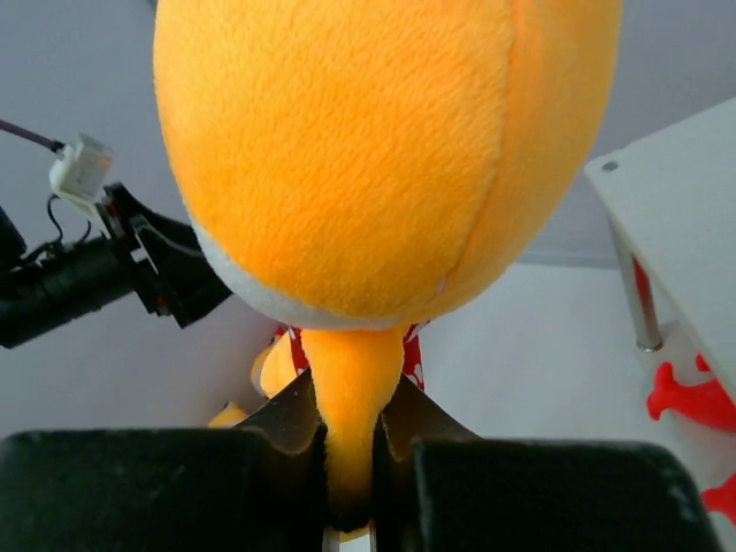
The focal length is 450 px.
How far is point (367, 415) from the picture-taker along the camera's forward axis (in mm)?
81

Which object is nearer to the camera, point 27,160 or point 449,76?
point 449,76

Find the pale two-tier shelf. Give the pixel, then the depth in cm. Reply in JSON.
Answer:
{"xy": [679, 231], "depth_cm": 31.6}

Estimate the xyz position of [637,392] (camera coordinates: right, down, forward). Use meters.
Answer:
(0.356, 0.149, 0.588)

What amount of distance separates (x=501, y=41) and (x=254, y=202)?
4.1cm

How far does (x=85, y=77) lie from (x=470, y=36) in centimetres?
85.9

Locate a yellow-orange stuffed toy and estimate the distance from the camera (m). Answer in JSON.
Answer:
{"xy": [380, 150], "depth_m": 0.063}

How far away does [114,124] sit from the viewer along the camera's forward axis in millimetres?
753

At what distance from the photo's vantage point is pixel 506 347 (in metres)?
0.736

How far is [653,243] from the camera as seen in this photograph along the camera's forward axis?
32.0cm

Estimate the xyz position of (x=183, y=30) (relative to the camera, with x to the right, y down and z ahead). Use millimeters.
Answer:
(-27, -37, 66)

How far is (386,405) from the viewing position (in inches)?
3.43

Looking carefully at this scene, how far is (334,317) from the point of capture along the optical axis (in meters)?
0.075

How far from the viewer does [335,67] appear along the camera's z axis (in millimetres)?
60

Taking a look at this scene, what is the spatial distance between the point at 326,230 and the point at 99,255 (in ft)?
1.221

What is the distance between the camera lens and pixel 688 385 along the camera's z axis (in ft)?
1.660

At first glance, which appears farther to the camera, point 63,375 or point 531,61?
point 63,375

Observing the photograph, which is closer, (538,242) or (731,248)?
(731,248)

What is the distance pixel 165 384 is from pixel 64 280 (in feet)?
1.783
